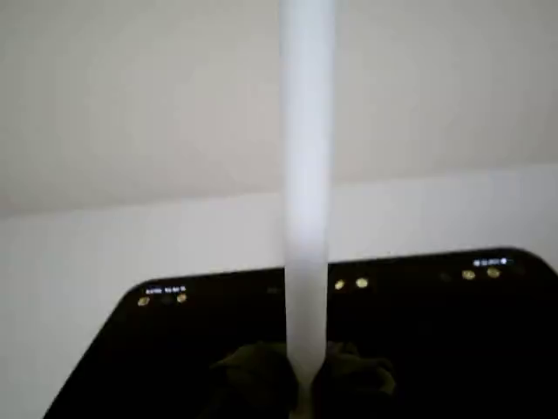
(1) From where this photo was taken, how far away is pixel 466,179 (cm)?
Solution: 24.6 cm
(2) Along the viewing direction, how far away is pixel 199,196 (cm)?
Solution: 28.8 cm
(3) Distance of pixel 392,104 from the lens (cm)?
Solution: 23.6 cm
(4) Tell me how far into the scene pixel 148,66 sits, measured from the camera. Answer in cm.
Solution: 24.3 cm
(5) From the camera, how far is pixel 212,29 (cm)?
Solution: 22.6 cm
